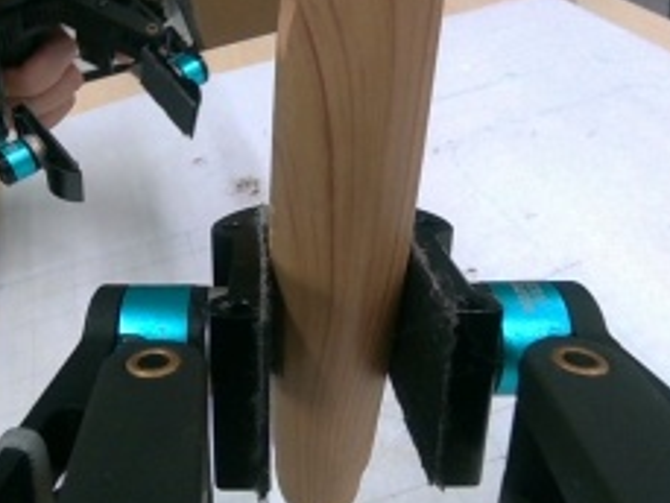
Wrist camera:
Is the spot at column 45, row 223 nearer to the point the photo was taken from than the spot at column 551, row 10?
yes

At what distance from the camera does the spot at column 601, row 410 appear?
approximately 6.5 cm

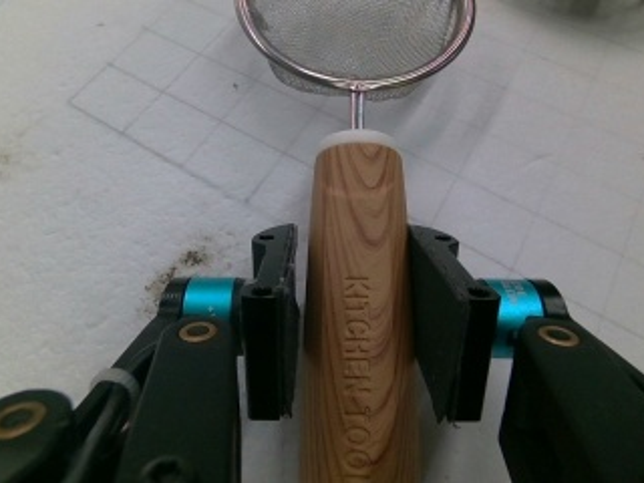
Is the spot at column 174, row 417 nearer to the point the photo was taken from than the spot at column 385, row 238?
yes

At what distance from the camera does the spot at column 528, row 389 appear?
approximately 6.3 cm

